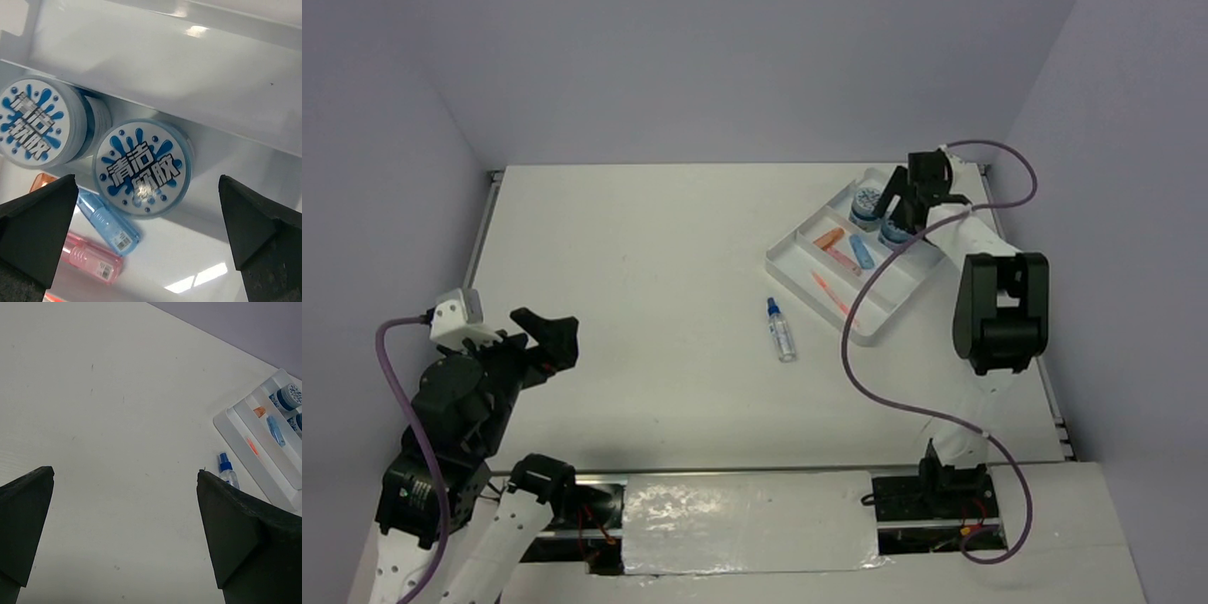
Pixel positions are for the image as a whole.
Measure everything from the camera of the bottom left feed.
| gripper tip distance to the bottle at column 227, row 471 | 43.0cm. |
